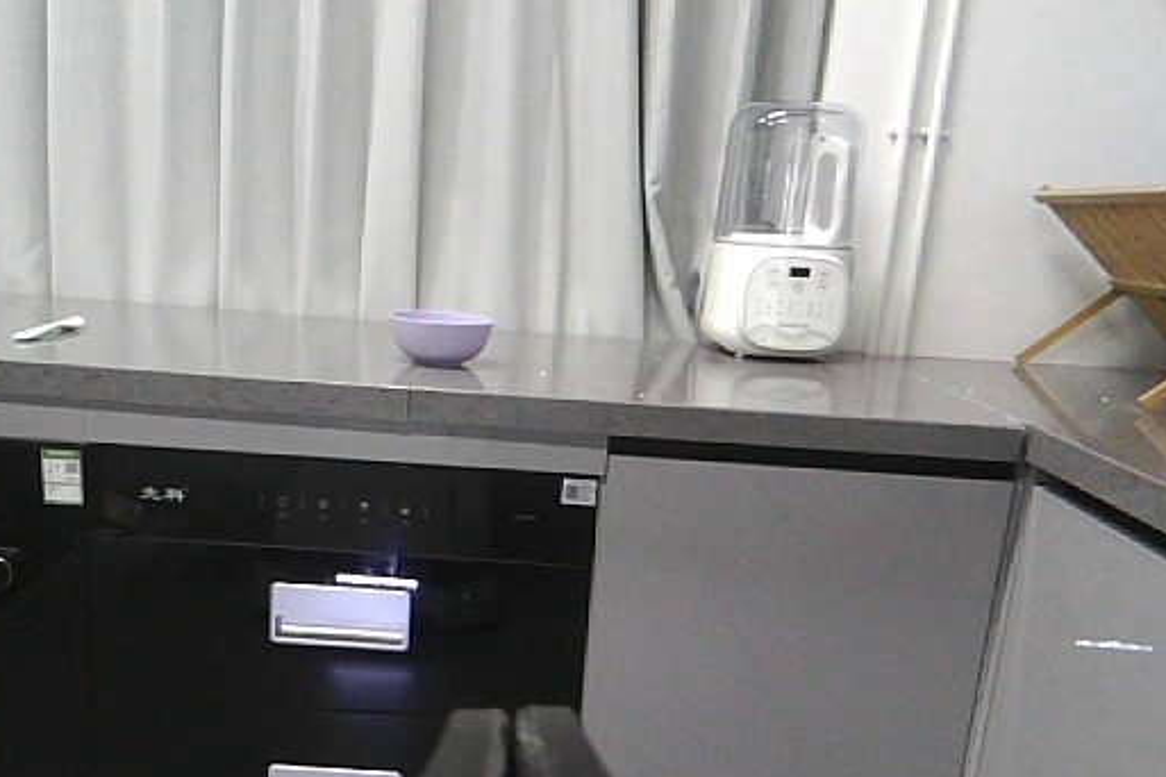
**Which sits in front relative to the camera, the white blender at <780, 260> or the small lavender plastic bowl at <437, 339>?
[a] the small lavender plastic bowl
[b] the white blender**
a

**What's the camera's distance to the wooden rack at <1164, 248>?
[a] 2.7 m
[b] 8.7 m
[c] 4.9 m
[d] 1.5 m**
d

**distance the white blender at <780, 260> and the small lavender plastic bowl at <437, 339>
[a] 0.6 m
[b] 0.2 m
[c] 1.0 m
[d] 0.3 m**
a

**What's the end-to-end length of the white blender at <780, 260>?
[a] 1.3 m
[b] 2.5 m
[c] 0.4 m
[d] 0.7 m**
c

